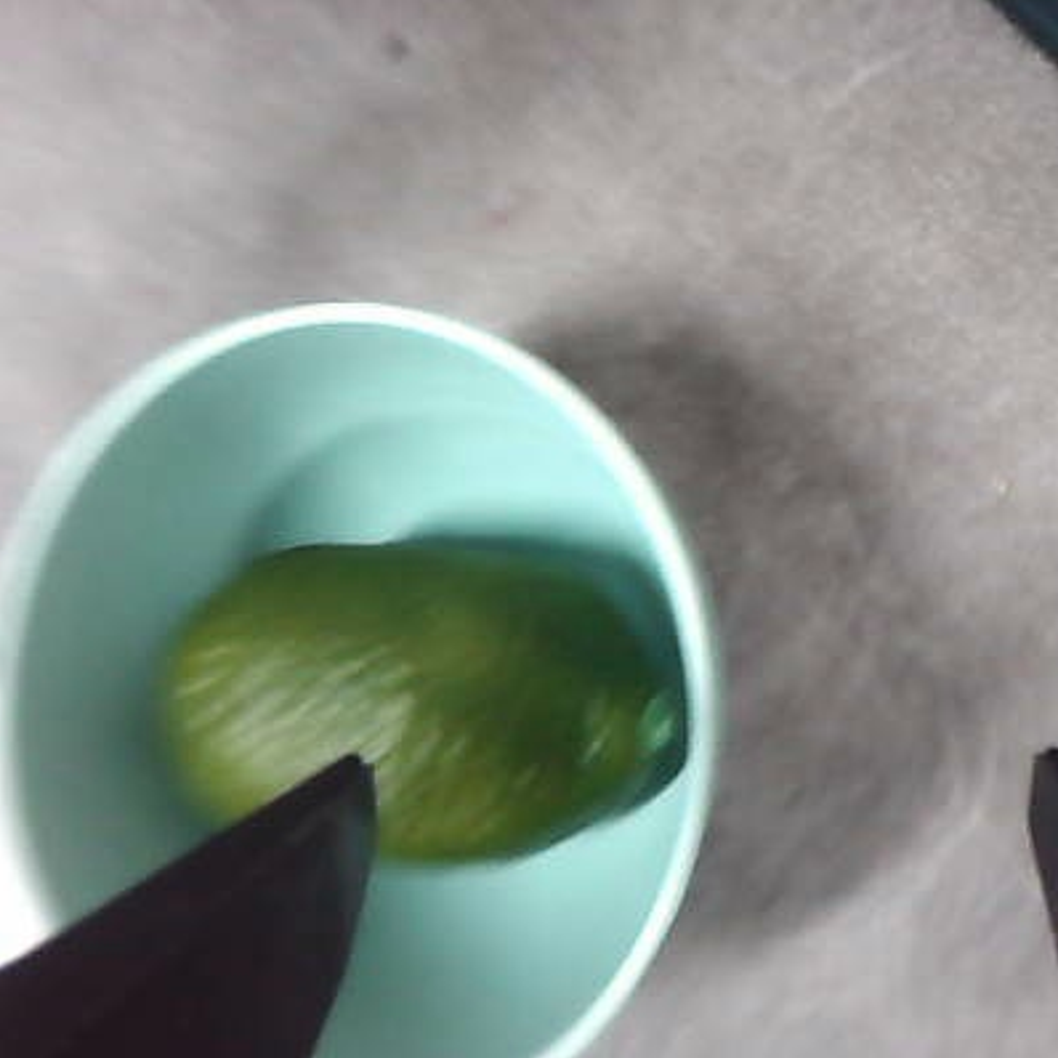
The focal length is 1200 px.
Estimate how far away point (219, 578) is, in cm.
21.6
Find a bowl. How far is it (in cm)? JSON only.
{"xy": [357, 416], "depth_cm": 21.2}
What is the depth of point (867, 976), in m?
0.21
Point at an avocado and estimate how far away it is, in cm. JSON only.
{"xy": [400, 700], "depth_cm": 17.8}
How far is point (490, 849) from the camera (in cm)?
18.2
